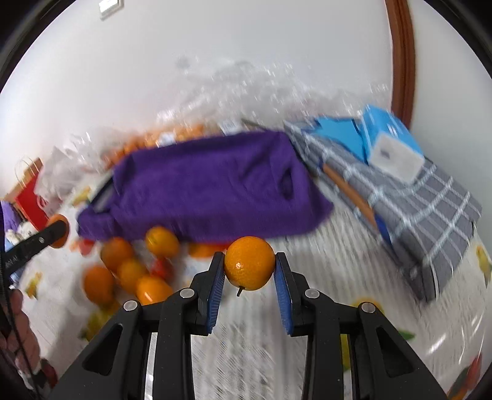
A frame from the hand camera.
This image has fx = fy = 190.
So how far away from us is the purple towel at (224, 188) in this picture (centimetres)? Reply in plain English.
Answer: Somewhere near 25.9 centimetres.
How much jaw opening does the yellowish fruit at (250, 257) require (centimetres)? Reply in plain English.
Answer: Something like 3.2 centimetres.
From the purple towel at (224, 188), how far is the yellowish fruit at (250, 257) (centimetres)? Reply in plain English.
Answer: About 16.8 centimetres.
